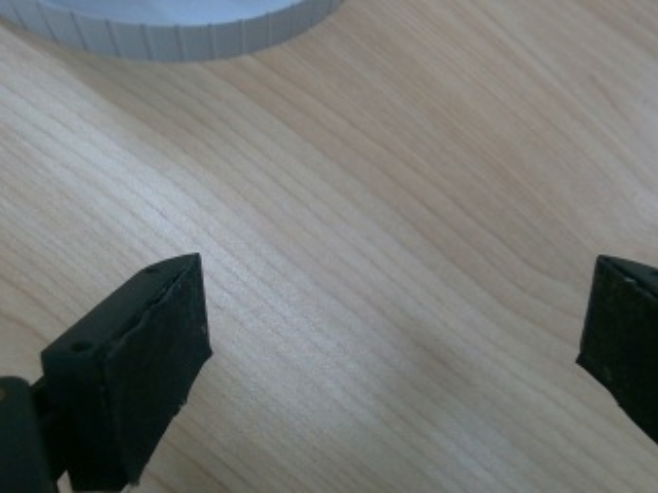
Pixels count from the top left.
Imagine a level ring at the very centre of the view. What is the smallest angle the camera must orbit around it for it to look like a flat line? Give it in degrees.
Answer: 68°.
